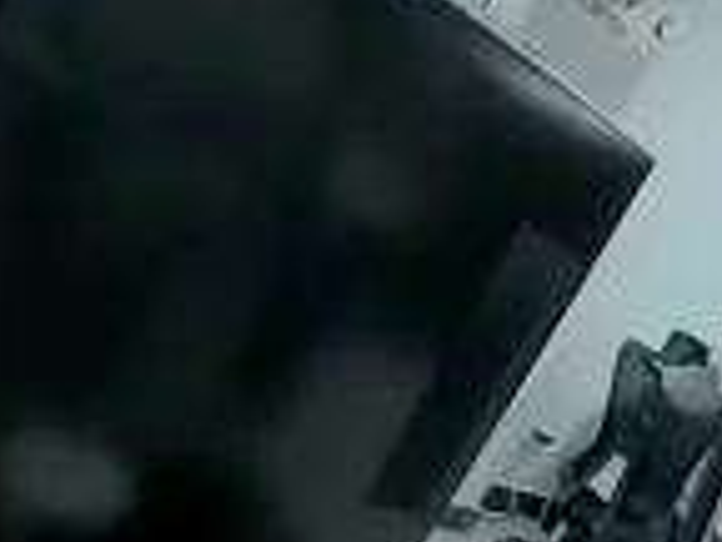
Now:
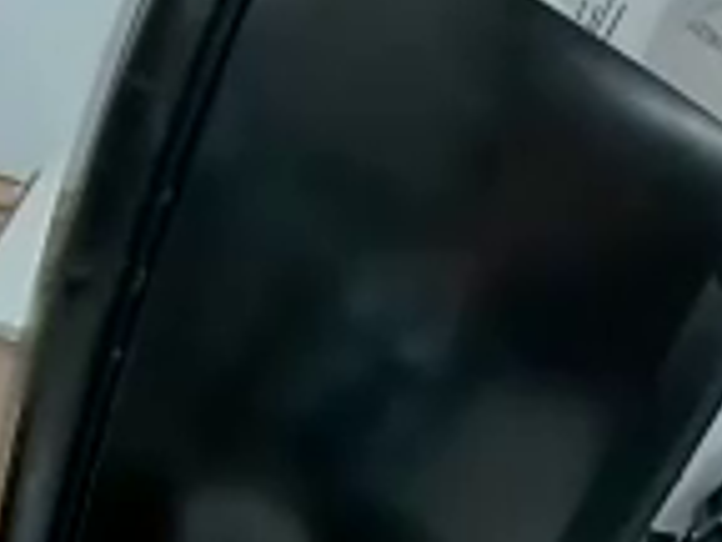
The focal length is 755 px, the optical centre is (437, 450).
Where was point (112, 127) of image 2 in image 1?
out of view
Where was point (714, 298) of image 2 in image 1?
[527, 243]
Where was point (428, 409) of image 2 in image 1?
[225, 345]
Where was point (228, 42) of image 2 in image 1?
out of view
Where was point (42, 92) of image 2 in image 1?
out of view
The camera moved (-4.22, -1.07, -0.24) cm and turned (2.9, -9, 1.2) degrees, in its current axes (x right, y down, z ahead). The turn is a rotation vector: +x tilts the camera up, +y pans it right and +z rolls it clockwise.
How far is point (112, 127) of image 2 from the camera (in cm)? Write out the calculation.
Same point in image 1: out of view, so can't triangulate
Estimated depth ≈ 26.6 cm
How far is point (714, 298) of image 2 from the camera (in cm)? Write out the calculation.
Same point in image 1: (527, 243)
Lens distortion: too large to triangulate
Estimated depth ≈ 40.9 cm
